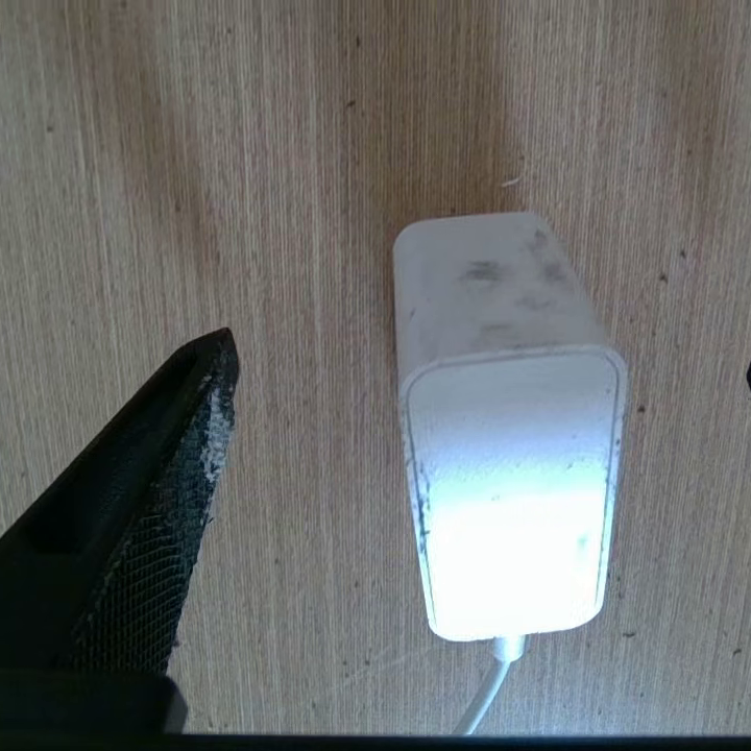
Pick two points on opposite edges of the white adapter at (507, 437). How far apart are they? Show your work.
Actual size ≈ 2.8 cm
Opposite edges: (404, 445), (623, 430)
Size in pixels = √((623 − 404)² + (445 − 430)²) = 220 px
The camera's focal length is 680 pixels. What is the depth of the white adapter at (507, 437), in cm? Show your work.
Depth = focal length × actual size / size in pixels = 680 × 2.8 / 220 = 8.7 cm
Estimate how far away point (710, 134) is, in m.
0.128
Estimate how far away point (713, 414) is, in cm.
14.4
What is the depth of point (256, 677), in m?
0.161
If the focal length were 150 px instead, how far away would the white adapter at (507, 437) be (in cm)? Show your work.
Depth = focal length × actual size / size in pixels = 150 × 2.8 / 220 = 1.9 cm
